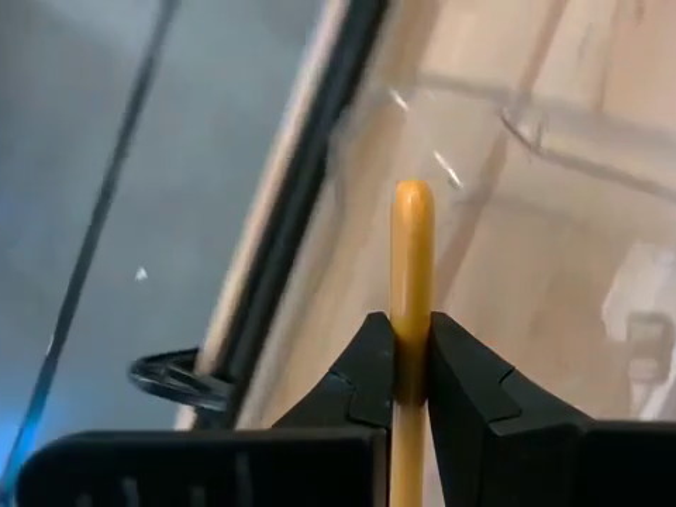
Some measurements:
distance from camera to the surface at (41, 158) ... 191.9 centimeters
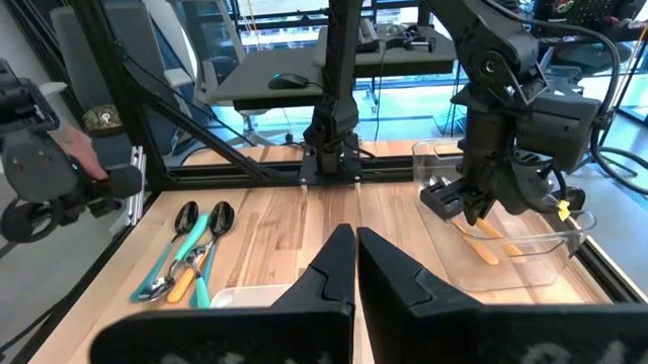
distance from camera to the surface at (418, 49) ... 98.5 centimeters
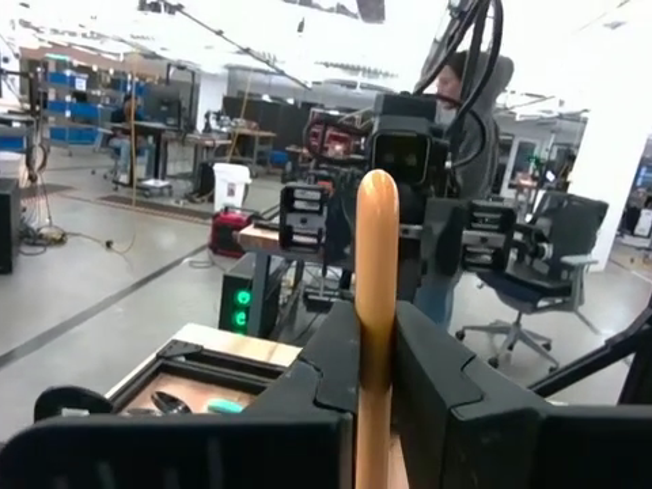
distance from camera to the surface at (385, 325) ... 9.0 centimeters
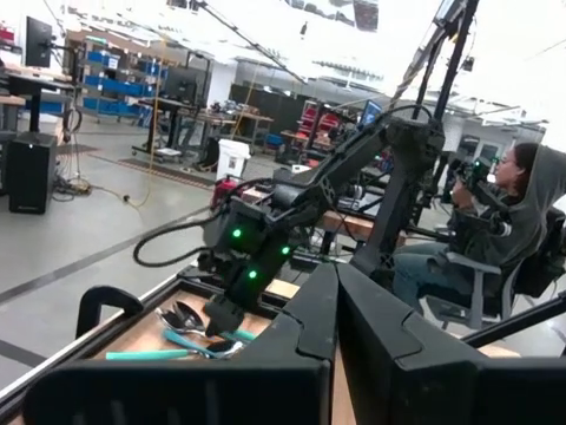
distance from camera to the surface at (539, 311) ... 61.7 centimeters
